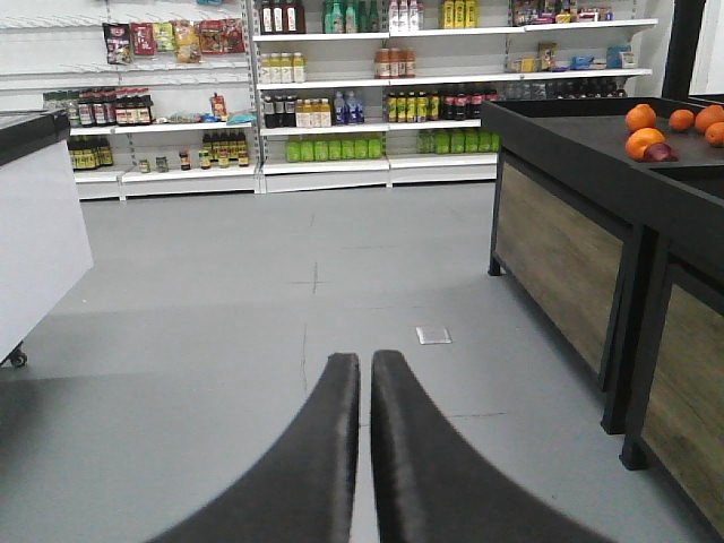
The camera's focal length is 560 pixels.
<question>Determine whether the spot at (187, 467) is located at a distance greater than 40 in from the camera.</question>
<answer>yes</answer>
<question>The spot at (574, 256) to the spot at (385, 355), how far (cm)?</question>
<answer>167.4 cm</answer>
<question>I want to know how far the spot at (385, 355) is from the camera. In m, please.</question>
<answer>0.117 m</answer>
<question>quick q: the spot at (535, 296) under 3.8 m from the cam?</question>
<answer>yes</answer>
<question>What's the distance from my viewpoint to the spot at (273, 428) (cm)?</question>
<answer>160.4 cm</answer>
